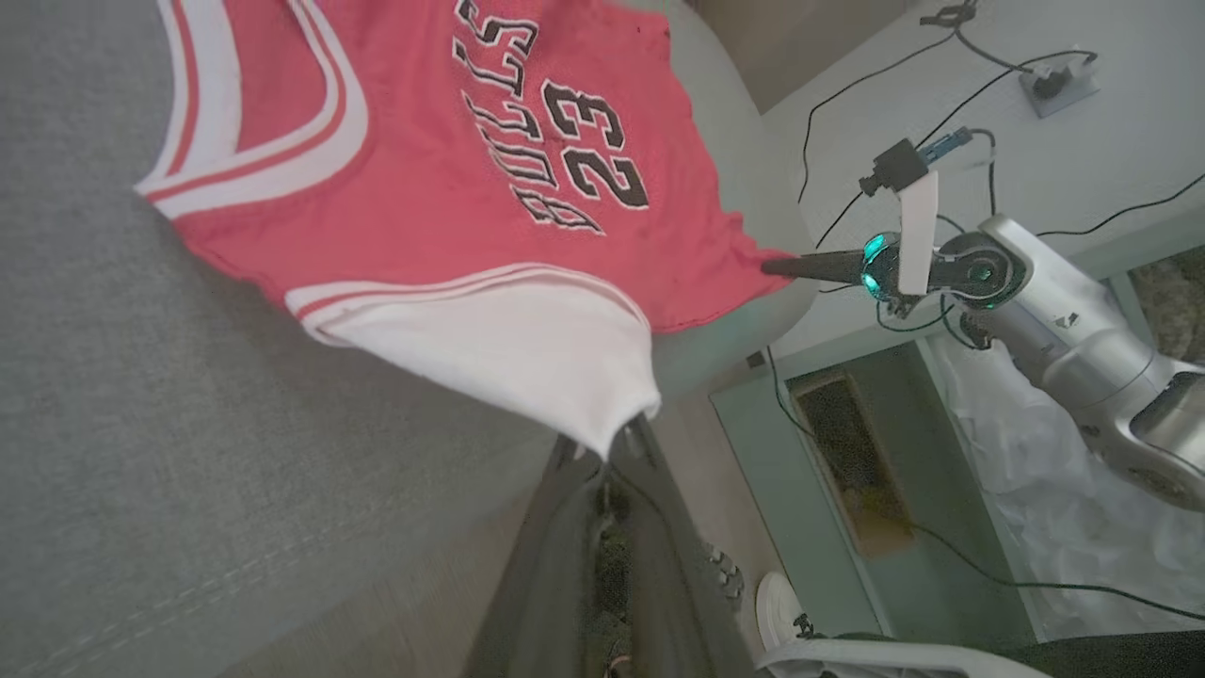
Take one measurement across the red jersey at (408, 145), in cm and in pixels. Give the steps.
Real span ~ 39.8 cm
Endpoints: (171, 50), (772, 291)
Span in pixels = sqrt((772 - 171)**2 + (291 - 50)**2) = 648 px
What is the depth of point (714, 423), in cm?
107.7
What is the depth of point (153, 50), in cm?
15.8
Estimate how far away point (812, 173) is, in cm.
99.1
